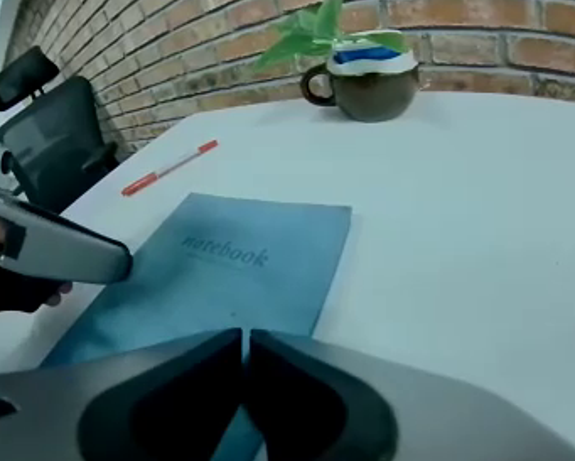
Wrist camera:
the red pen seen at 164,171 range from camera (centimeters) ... 29.7
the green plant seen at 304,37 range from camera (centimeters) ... 21.8
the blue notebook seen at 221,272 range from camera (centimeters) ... 15.4
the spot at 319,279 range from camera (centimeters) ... 14.0
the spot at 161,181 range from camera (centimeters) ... 28.7
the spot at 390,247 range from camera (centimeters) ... 15.1
